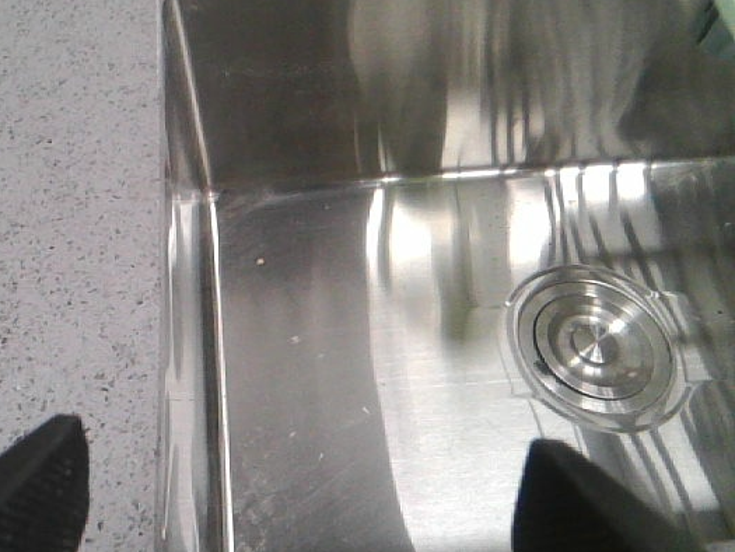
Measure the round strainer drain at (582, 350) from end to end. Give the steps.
True size ≈ 11.7 cm
Opposite edges: (516, 359), (668, 339)
Size in the image = √((668 - 516)² + (359 - 339)²) = 153 px
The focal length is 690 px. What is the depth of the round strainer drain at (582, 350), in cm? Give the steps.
Depth = focal length × true size / size in the image = 690 × 11.7 / 153 = 52.8 cm
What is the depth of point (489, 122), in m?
0.54
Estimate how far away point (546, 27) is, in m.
0.47
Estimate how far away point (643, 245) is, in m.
0.55
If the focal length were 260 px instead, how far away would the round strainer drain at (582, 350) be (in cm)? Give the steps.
Depth = focal length × true size / size in the image = 260 × 11.7 / 153 = 19.9 cm
